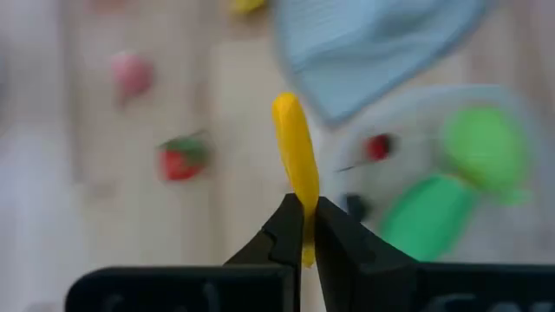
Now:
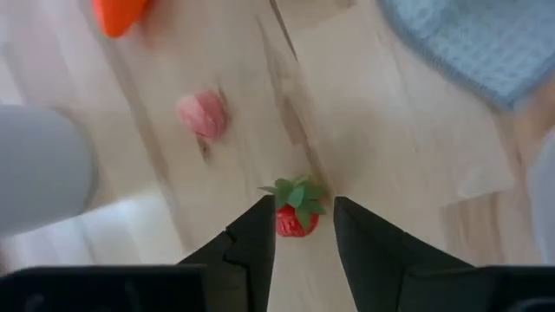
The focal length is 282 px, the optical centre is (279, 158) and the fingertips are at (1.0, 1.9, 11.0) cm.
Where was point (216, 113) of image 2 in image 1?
[141, 75]
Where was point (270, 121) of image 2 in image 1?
[185, 96]
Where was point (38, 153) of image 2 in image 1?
out of view
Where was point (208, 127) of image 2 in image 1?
[131, 84]
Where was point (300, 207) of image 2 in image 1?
[188, 155]
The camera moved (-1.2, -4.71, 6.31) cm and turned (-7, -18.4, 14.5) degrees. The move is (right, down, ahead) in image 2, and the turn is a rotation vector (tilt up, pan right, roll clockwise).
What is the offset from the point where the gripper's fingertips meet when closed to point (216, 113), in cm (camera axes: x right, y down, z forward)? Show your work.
Match in image 1: (141, 75)
Lens distortion: small
With the camera's turn undone = (141, 75) rotated by (7, 18.4, -14.5) degrees = (219, 72)
Parallax in y = 72 - 113 = -41 px
Pixels from centre = 72 - 158 = -86 px
Depth = (focal length * move down - pixels from centre * move ahead) / parallax = (282 * (-4.71) - (-86) * 6.31) / (-41) = (-1328.22 - (-542.66)) / (-41) = -785.56 / (-41) = 19.2 cm
Right of the camera = (x - centre x) * depth / focal length = (216 - 279) * 19.2 / 282 = -4.3 cm
Down from the camera = (y - centre y) * depth / focal length = (113 - 158) * 19.2 / 282 = -3.1 cm
From the fingertips = (right, down, depth) - fingertips = (-4.3, -3.1, 19.2) - (1.0, 1.9, 11.0) = (-5.3, -5.0, 8.2) cm
Between the fingers? no
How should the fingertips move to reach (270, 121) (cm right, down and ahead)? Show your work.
Match in image 1: (185, 96)
Lens distortion: small
With the camera's turn undone = (185, 96) rotated by (7, 18.4, -14.5) degrees = (260, 78)
Parallax in y = 78 - 121 = -43 px
Pixels from centre = 78 - 158 = -80 px
Depth = (focal length * move down - pixels from centre * move ahead) / parallax = (282 * (-4.71) - (-80) * 6.31) / (-43) = (-1328.22 - (-504.8)) / (-43) = -823.42 / (-43) = 19.1 cm
Right of the camera = (x - centre x) * depth / focal length = (270 - 279) * 19.1 / 282 = -0.6 cm
Down from the camera = (y - centre y) * depth / focal length = (121 - 158) * 19.1 / 282 = -2.5 cm
From the fingertips = (right, down, depth) - fingertips = (-0.6, -2.5, 19.1) - (1.0, 1.9, 11.0) = (-1.6, -4.4, 8.1) cm
Between the fingers? no
